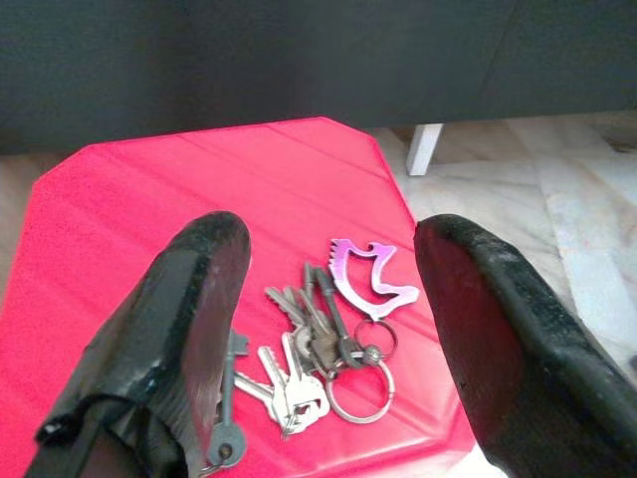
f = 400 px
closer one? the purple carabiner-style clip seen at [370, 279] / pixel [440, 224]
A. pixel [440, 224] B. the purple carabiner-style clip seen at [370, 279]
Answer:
A
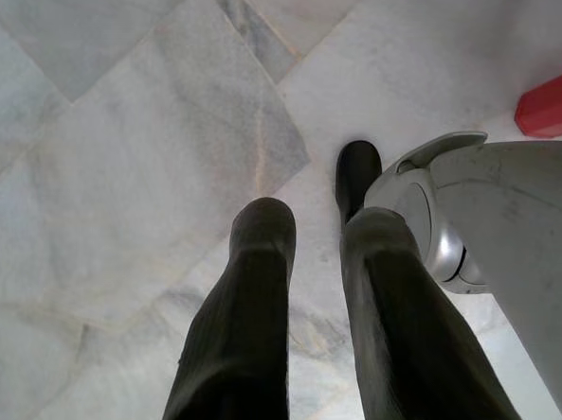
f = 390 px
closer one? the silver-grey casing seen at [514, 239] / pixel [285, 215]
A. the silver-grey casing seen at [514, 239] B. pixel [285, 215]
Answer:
B
